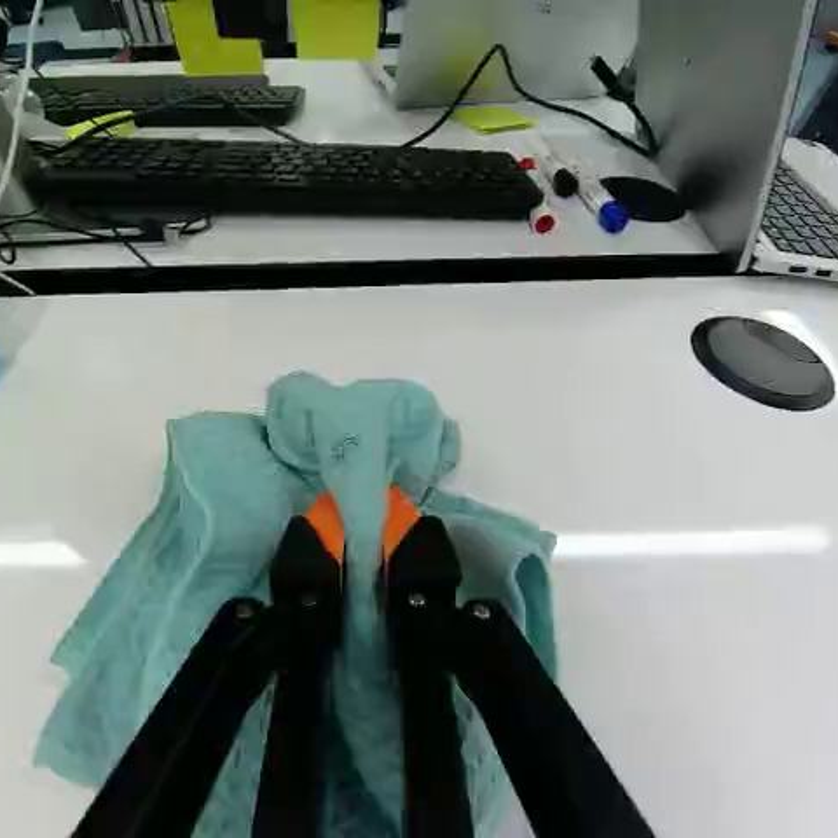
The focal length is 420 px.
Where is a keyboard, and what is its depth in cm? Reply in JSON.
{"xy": [201, 175], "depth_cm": 35.2}
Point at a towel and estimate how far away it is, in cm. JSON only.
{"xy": [245, 472], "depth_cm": 17.2}
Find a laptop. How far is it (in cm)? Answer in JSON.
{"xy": [830, 227], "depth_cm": 34.9}
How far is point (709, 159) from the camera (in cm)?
33.7
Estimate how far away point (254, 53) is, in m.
0.37
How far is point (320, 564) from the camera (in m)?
0.12
